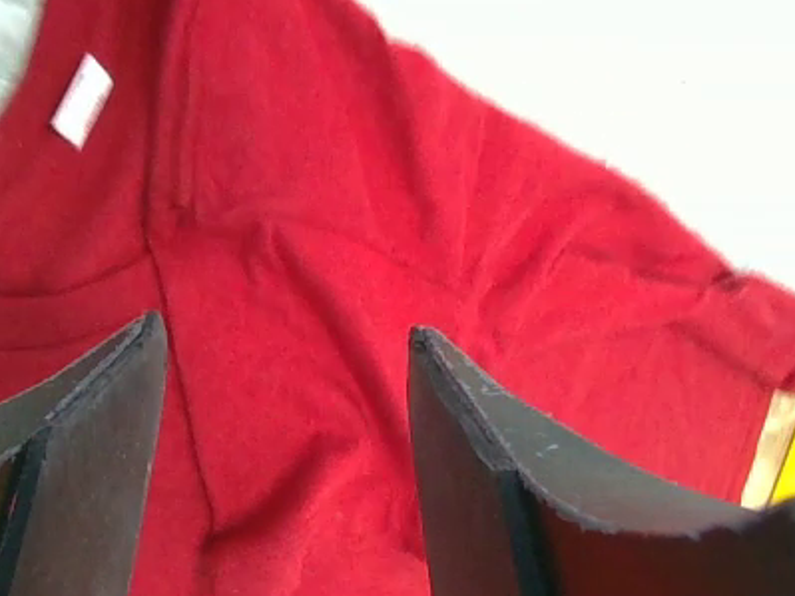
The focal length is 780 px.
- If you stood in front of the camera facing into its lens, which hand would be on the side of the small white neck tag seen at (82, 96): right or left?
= right
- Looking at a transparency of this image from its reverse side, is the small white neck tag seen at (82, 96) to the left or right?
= right
